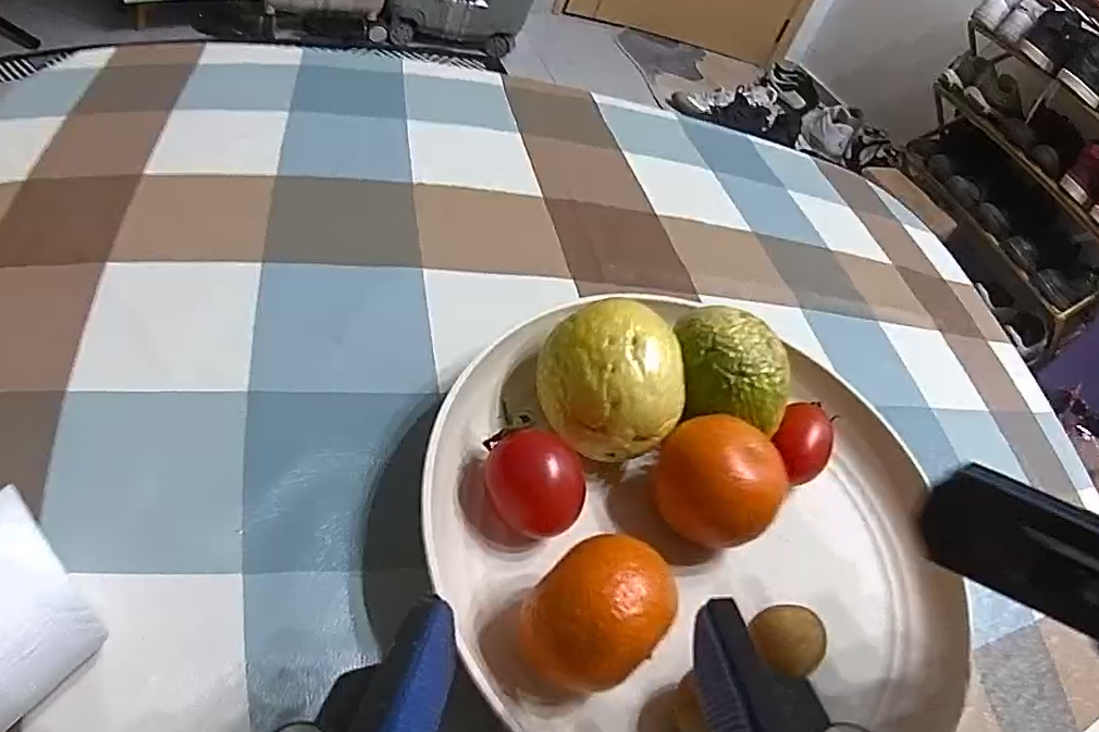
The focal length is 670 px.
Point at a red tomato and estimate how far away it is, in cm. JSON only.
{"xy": [533, 470], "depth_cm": 18.1}
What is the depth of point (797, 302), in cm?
34.0
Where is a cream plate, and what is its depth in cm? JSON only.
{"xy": [841, 548], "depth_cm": 23.8}
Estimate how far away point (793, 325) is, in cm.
32.5
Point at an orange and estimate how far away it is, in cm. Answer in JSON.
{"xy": [600, 612], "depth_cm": 14.9}
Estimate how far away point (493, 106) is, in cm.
36.7
